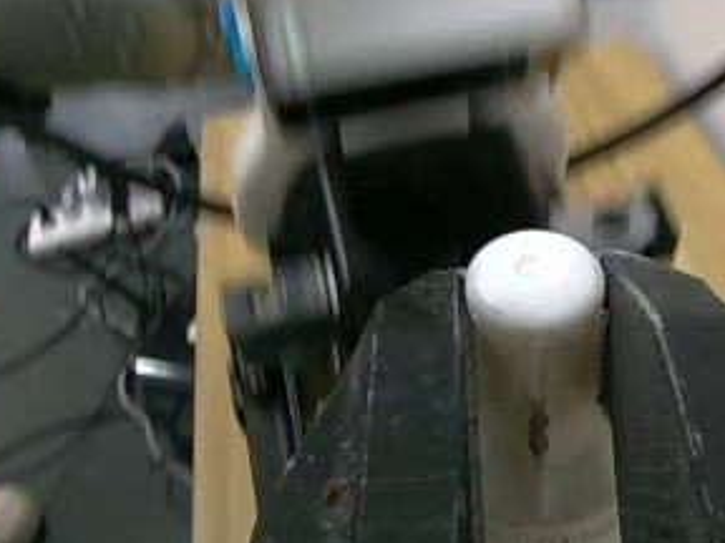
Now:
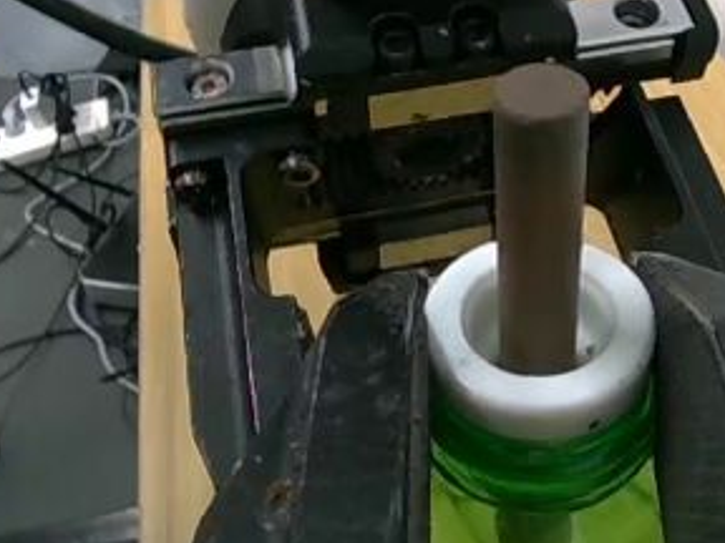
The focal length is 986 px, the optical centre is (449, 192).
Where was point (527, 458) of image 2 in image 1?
moved
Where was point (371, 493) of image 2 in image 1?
on the gripper
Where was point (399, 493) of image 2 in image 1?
on the gripper
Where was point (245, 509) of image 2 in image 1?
on the gripper
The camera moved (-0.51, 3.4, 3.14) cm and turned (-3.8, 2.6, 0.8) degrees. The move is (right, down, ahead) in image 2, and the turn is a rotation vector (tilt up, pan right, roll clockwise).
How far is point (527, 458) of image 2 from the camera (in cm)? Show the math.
Match in image 1: it moved, so can't triangulate
Depth by eye ≈ 8.7 cm
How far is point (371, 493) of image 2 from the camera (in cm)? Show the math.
Match in image 1: it moves with the camera, so can't triangulate
Depth by eye ≈ 6.5 cm
